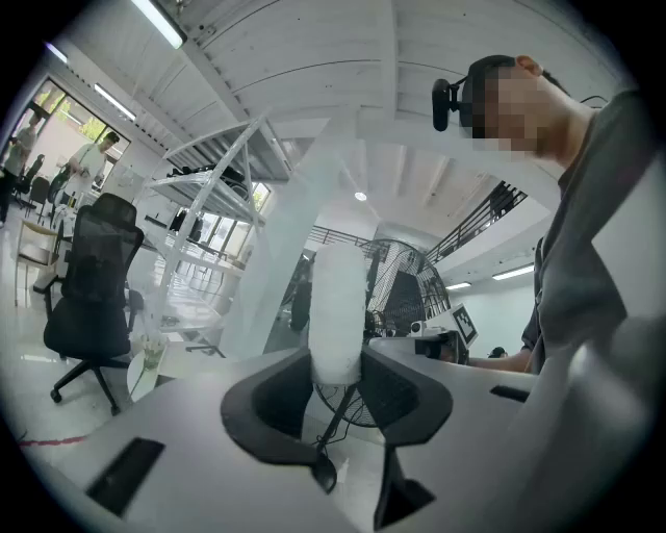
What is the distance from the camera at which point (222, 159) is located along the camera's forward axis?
1.946 feet

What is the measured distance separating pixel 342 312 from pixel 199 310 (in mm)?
1382

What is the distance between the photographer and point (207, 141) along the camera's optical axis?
2.952 feet

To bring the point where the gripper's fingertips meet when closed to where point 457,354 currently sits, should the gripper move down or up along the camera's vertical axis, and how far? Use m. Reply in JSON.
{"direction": "down", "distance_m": 0.072}

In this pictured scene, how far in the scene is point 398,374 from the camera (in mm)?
66

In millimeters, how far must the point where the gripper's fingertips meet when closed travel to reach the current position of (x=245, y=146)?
998

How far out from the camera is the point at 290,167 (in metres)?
1.06

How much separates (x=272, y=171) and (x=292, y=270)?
86.5 centimetres

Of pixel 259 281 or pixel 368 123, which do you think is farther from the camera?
pixel 368 123

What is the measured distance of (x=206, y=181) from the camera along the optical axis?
0.57 meters

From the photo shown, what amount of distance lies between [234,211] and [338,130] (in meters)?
1.12

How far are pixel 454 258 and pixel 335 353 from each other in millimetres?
4091

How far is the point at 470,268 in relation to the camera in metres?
2.68

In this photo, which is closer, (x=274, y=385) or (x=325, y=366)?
(x=274, y=385)

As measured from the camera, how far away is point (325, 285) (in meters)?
0.10

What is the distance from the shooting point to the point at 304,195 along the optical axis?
0.98 meters

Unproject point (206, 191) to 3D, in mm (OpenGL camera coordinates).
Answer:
(-585, 354, -573)

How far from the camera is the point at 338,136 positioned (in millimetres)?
1077

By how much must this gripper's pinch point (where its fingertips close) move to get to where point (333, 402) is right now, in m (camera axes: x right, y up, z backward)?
(-0.004, -0.562, -0.474)

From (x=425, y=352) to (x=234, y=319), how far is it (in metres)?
1.05

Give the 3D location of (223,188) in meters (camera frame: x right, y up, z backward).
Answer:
(-0.611, 0.437, -0.723)

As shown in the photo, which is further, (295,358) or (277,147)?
(277,147)

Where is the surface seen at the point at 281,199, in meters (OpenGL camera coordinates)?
(-0.351, 0.465, -1.003)

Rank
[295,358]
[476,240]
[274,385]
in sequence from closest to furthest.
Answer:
[274,385], [295,358], [476,240]

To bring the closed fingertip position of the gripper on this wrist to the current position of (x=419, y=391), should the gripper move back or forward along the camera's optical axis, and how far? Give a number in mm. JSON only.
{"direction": "back", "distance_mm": 59}

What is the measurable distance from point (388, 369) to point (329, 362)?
3.8 cm

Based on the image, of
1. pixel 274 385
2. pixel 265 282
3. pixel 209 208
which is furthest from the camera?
pixel 209 208
